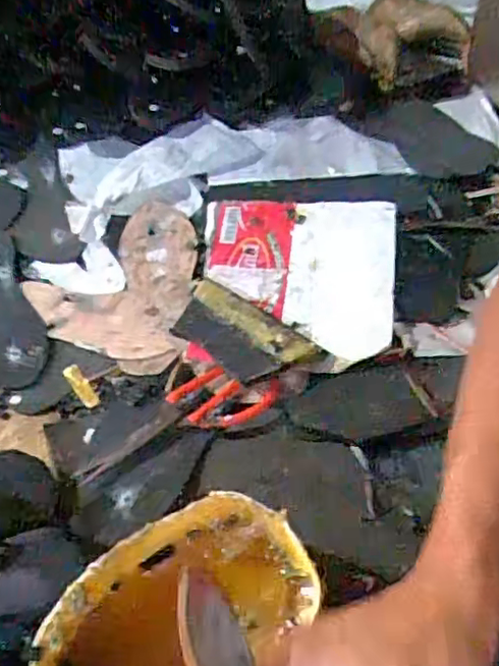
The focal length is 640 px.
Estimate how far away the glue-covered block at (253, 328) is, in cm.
64.0
